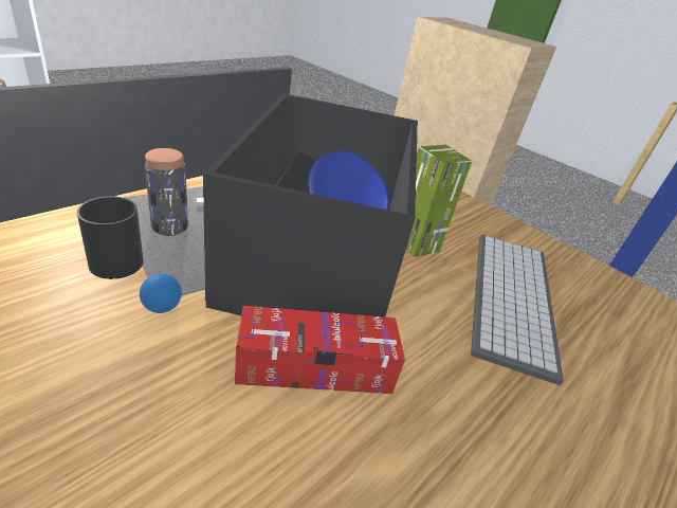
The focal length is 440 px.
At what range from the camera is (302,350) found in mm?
529

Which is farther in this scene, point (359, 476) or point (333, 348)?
point (333, 348)

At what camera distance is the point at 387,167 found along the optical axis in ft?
2.892

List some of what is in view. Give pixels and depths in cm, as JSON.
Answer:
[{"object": "box", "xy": [317, 350], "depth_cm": 53.3}, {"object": "mug", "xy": [111, 240], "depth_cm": 63.3}, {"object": "keyboard", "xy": [514, 311], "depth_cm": 74.2}, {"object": "ball", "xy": [160, 293], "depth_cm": 59.8}]

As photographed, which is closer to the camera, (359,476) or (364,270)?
(359,476)

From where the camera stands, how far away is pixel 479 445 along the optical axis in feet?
1.788

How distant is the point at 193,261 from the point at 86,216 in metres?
0.173

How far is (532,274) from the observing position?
84.2 cm

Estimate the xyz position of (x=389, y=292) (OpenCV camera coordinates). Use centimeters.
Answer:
(6.7, 5.1, 58.5)

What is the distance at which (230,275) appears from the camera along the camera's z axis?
0.613 metres

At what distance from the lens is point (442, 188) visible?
0.779 metres

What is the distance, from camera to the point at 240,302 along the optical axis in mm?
638

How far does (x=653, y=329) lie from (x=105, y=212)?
3.113ft

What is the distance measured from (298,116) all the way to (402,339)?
0.467 metres

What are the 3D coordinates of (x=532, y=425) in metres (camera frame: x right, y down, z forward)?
(0.252, 0.224, 0.581)

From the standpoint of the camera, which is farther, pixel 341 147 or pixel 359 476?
pixel 341 147

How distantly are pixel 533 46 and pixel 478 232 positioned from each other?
4.172ft

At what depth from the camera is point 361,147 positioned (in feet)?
2.844
